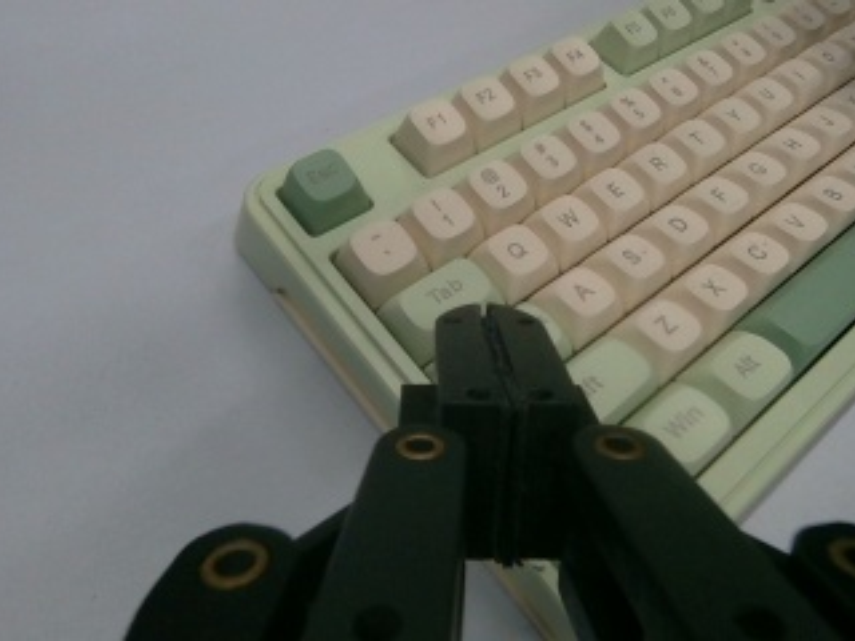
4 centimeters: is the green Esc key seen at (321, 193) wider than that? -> no
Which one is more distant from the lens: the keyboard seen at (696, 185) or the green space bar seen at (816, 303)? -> keyboard
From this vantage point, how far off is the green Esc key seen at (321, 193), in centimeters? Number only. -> 14.8
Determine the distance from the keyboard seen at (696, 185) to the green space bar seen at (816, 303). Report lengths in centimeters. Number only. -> 4.7
